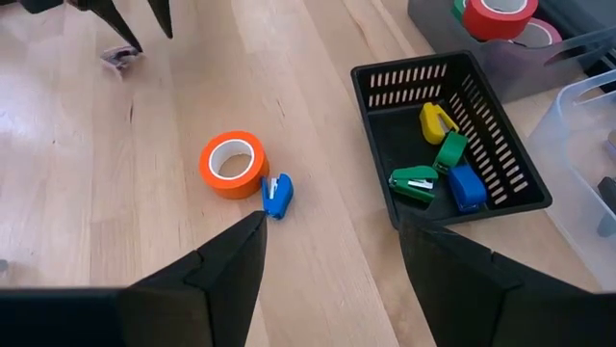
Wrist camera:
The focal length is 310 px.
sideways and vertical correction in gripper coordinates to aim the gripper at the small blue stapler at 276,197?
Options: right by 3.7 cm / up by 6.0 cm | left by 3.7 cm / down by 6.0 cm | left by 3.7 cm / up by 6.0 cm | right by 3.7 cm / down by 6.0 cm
left by 3.7 cm / down by 6.0 cm
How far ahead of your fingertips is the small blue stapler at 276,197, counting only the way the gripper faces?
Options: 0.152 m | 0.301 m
0.152 m
